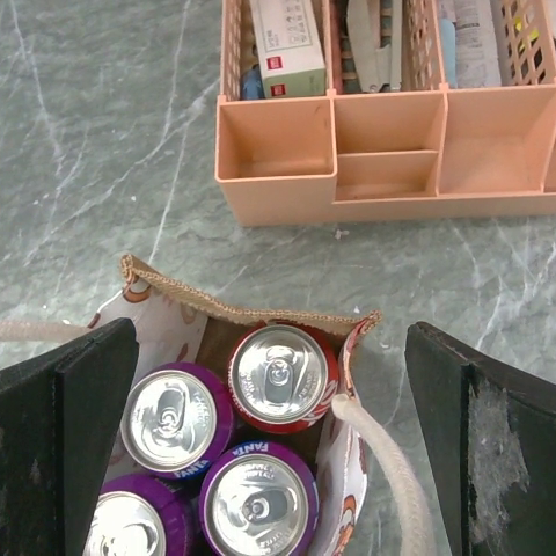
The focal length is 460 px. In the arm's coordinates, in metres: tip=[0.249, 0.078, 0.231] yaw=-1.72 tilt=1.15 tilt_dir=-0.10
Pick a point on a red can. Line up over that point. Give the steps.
Red can: pixel (283, 373)
Going straight down, the gripper lands at: (301, 355)
Error right in the image: about -0.011 m
Error up in the image: about -0.010 m
Image right, in the arm's axes = (cos(yaw), sin(yaw)) = (cos(-1.72), sin(-1.72)) = (-0.149, -0.989)
Image up, in the arm's axes = (-sin(yaw), cos(yaw)) = (0.989, -0.149)
Move = error right * image right + error up * image up = -0.011 * (-0.149, -0.989) + (-0.010) * (0.989, -0.149) = (-0.008, 0.012) m
Target = tip + move = (0.249, 0.078) + (-0.008, 0.012) = (0.241, 0.090) m
Length of the move = sqrt((-0.008)^2 + 0.012^2) = 0.014 m
Lined up already (within 0.02 m)? 0.014 < 0.02, so yes
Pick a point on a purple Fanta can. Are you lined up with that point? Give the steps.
Purple Fanta can: pixel (144, 516)
Going straight down, the gripper lands at: (301, 355)
Error right in the image: about -0.082 m
Error up in the image: about -0.084 m
Image right, in the arm's axes = (cos(yaw), sin(yaw)) = (cos(-1.72), sin(-1.72)) = (-0.149, -0.989)
Image up, in the arm's axes = (-sin(yaw), cos(yaw)) = (0.989, -0.149)
Move = error right * image right + error up * image up = -0.082 * (-0.149, -0.989) + (-0.084) * (0.989, -0.149) = (-0.071, 0.094) m
Target = tip + move = (0.249, 0.078) + (-0.071, 0.094) = (0.178, 0.172) m
Length of the move = sqrt((-0.071)^2 + 0.094^2) = 0.118 m
Lined up (within 0.02 m)? 0.118 >= 0.02, so no
